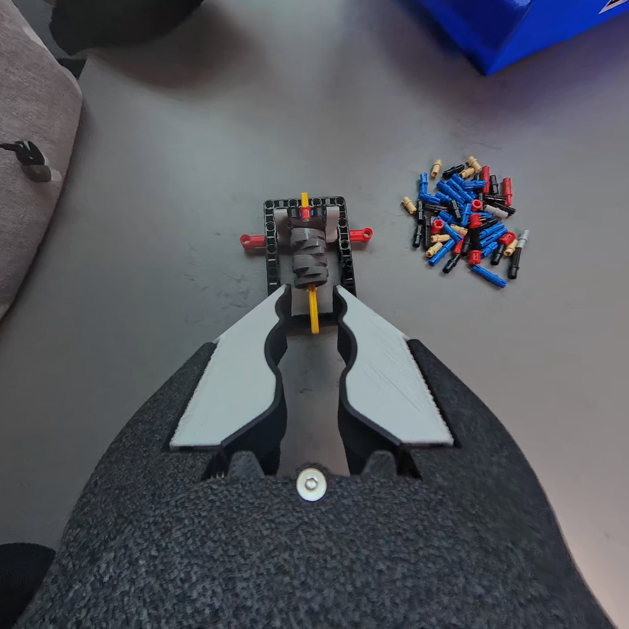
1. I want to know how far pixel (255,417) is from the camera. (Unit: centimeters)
6.8 cm
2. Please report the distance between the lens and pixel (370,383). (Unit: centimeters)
7.9 cm
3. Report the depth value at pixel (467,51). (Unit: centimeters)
22.4 cm
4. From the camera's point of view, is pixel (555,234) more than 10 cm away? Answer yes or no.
Yes
